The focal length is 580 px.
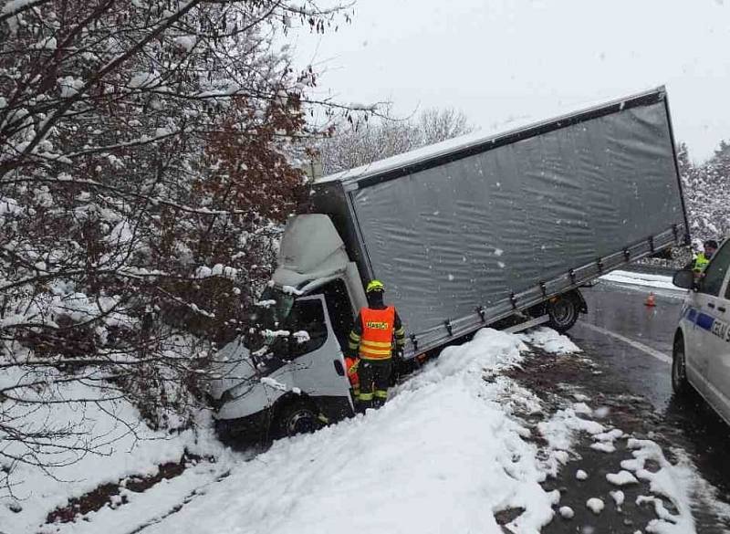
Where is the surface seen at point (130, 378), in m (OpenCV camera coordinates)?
(-1.78, 0.85, 4.38)

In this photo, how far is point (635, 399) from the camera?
6.50 m

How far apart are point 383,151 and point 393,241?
26.0 m

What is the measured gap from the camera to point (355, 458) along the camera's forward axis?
4.66 meters

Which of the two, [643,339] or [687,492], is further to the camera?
[643,339]

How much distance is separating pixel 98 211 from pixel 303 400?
11.9 ft

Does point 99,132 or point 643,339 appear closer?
point 99,132

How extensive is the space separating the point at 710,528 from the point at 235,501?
4.11 m

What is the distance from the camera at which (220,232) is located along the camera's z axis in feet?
27.5

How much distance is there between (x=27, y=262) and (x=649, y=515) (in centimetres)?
459

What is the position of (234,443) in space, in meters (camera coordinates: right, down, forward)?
(-1.77, 2.40, 7.84)

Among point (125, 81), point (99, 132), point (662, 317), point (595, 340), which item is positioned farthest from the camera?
point (662, 317)

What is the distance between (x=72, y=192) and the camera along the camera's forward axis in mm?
4336

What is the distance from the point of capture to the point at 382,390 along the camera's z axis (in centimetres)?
731

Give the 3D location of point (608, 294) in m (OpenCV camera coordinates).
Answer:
(7.52, 0.85, 17.80)

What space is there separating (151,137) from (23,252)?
1381mm

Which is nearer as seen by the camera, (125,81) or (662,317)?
(125,81)

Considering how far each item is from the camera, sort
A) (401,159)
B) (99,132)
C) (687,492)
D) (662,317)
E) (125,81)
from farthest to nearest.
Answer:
(662,317), (401,159), (99,132), (687,492), (125,81)

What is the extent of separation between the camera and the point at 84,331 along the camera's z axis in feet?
12.6

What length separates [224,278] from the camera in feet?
16.7

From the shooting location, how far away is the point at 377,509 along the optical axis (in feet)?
12.0

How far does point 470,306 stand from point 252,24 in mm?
5893

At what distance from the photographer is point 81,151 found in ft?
12.6
